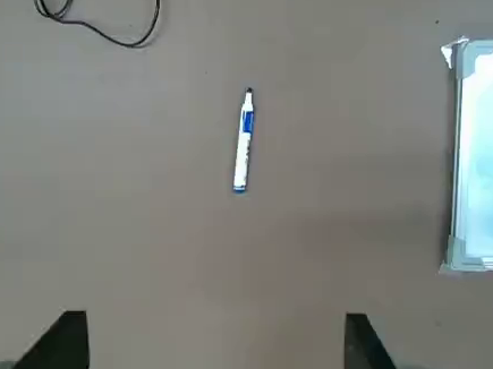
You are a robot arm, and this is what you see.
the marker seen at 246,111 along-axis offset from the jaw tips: 0.43 m
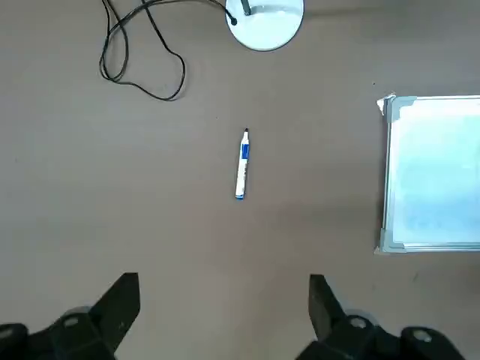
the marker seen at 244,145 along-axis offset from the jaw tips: 0.41 m
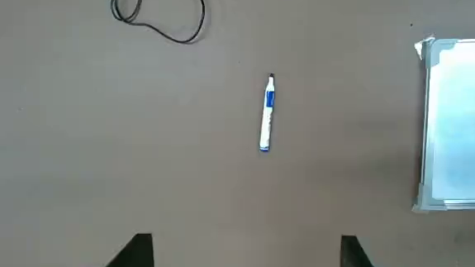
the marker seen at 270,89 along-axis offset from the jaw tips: 0.42 m
